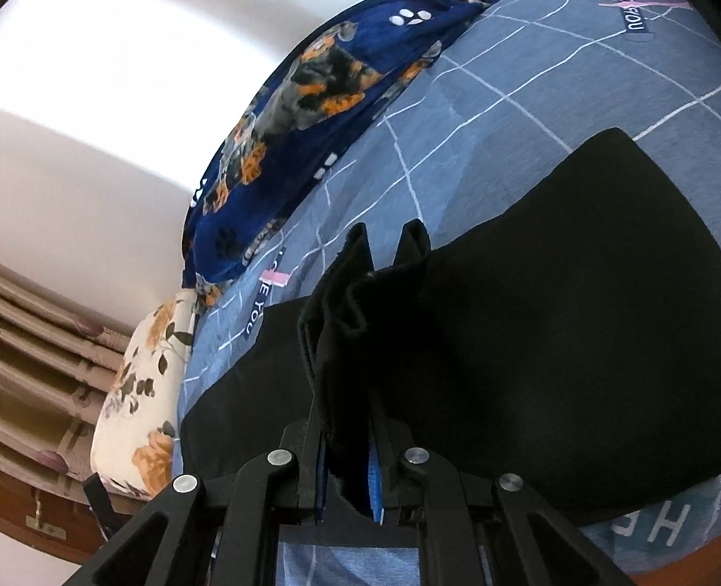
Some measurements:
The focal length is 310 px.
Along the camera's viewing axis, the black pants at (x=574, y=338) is 4.4 inches out.
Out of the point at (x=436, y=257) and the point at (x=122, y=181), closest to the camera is the point at (x=436, y=257).
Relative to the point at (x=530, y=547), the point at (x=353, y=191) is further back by 11.7 inches.
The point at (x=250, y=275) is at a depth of 19.7 inches.
